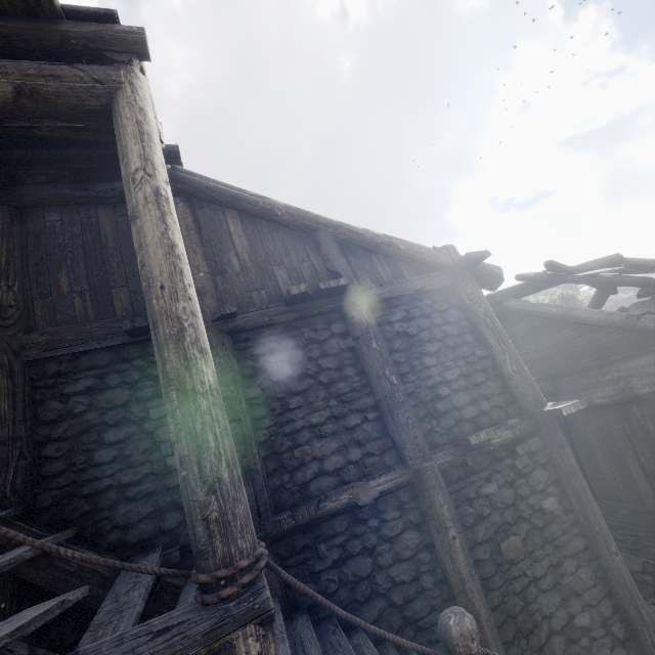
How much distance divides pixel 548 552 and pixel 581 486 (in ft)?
3.81

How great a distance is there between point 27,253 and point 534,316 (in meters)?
10.7

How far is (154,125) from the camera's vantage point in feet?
11.6

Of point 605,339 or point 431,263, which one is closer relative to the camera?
point 431,263

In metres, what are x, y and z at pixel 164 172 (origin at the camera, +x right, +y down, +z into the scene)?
(-1.66, -1.58, 3.33)

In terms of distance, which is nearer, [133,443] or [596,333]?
[133,443]

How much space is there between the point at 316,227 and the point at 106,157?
343 cm

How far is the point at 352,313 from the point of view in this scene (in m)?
5.49

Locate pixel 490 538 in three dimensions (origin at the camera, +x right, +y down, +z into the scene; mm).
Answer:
(2344, 3035, 4703)

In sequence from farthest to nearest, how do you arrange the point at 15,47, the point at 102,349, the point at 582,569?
1. the point at 582,569
2. the point at 102,349
3. the point at 15,47

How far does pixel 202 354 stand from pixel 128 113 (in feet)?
8.88

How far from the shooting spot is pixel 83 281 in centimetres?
480

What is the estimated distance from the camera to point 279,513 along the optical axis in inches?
165

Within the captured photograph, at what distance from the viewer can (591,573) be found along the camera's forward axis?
195 inches

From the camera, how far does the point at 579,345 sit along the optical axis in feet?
26.0

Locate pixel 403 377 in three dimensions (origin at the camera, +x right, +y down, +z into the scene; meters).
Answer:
(1.25, 0.82, 5.39)

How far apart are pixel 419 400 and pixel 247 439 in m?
2.72

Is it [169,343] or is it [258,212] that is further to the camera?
[258,212]

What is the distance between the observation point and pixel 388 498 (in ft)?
15.2

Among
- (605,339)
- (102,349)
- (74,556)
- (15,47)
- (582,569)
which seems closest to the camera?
(74,556)

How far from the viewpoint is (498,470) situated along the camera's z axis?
5.13 m

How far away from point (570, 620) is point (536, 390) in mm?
3244

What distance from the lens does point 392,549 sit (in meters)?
4.41
